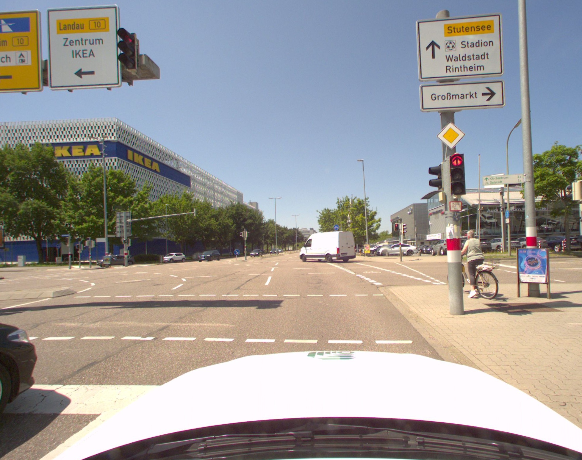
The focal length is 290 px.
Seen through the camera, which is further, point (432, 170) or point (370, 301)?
point (370, 301)

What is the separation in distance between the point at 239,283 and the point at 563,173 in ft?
72.8

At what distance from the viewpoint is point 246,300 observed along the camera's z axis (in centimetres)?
805

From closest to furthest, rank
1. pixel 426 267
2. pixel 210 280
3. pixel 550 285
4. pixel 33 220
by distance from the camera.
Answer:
pixel 550 285 → pixel 210 280 → pixel 426 267 → pixel 33 220

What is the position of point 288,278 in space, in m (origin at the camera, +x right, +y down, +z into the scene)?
(-0.04, 2.15, 13.01)

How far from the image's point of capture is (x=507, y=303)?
6167mm

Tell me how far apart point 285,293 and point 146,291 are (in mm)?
5045

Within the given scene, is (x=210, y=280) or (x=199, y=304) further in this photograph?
(x=210, y=280)

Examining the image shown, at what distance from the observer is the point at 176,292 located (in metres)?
10.0

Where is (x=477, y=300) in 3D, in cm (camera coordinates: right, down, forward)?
(462, 171, 654)

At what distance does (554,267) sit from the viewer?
12659 millimetres

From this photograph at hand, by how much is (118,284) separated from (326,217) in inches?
2147

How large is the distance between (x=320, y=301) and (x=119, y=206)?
4866cm

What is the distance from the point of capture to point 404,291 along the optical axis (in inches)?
326

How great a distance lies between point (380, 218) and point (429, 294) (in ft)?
82.5

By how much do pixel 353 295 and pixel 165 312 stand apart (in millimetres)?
4682

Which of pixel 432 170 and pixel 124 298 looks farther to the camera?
pixel 124 298

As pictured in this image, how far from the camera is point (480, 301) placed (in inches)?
253

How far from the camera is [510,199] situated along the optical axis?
123 feet

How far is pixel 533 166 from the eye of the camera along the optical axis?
777 inches

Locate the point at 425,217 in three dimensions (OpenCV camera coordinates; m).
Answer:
(35.10, -3.13, 71.07)

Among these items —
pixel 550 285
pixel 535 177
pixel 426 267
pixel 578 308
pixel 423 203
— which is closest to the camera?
pixel 578 308

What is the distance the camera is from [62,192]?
53.8 metres
